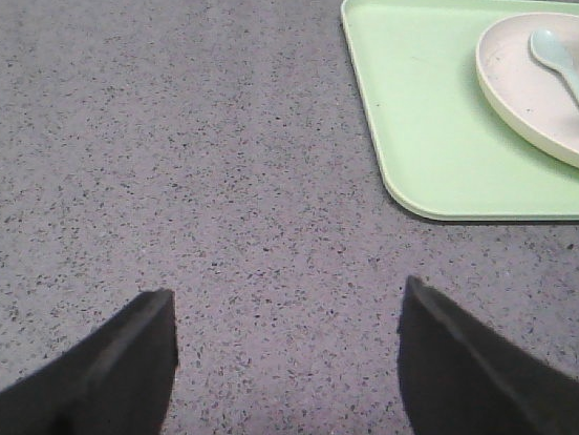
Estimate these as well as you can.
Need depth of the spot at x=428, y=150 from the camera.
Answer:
37.2 centimeters
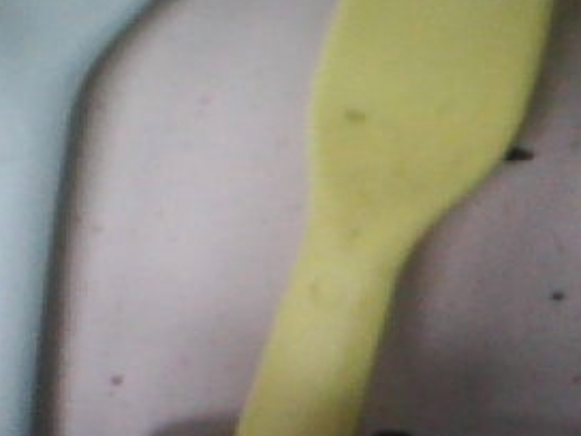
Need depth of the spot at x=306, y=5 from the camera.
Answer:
12.1 centimeters
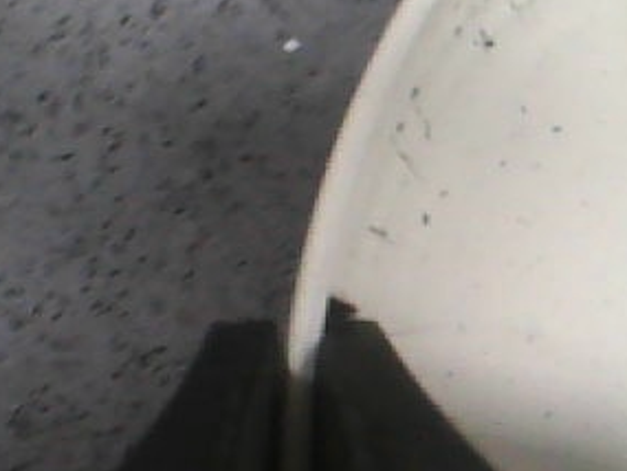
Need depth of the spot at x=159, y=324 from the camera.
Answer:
20.2 centimeters
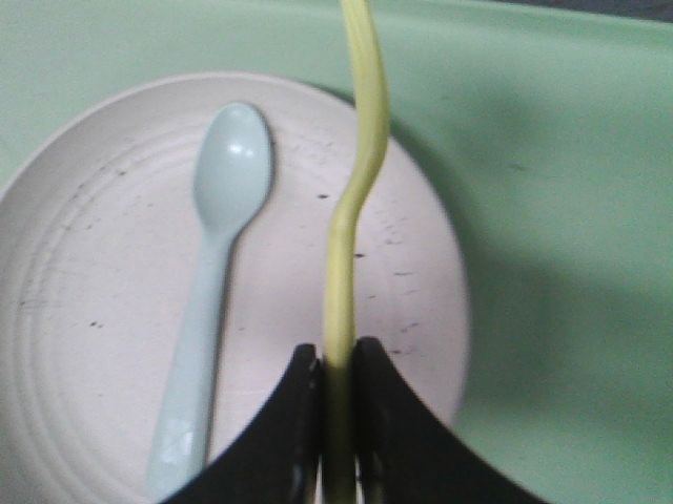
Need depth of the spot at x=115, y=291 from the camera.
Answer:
21.7 centimeters
